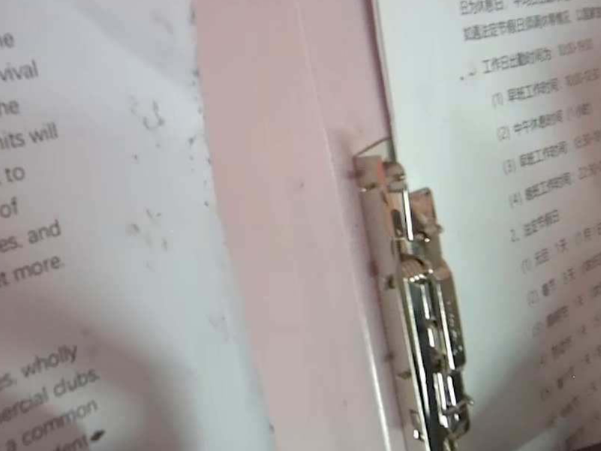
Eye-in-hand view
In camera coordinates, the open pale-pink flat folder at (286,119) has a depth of 124 mm.
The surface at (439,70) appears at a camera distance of 162 mm.
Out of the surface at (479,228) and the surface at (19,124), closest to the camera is the surface at (19,124).
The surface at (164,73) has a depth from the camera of 101 mm.
